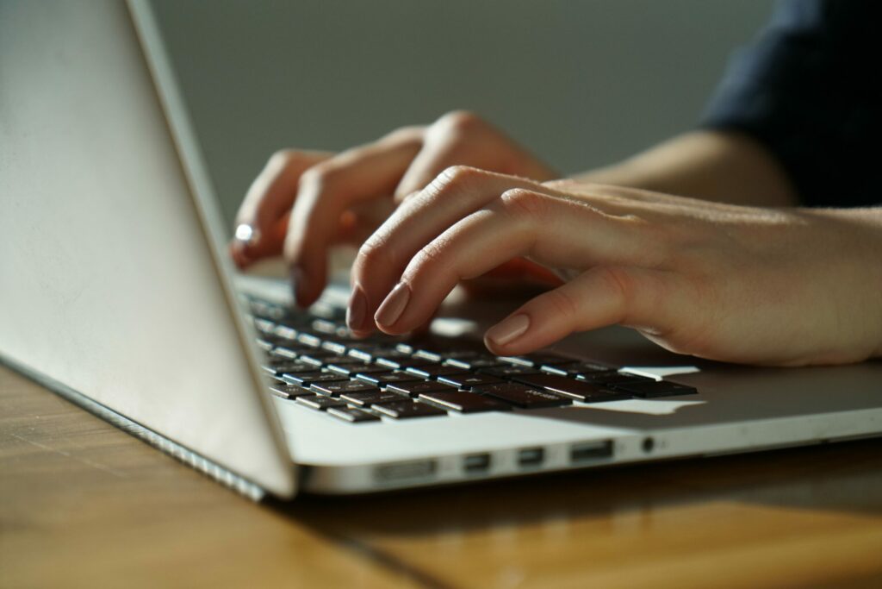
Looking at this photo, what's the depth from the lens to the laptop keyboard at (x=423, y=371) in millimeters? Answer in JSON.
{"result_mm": 478}

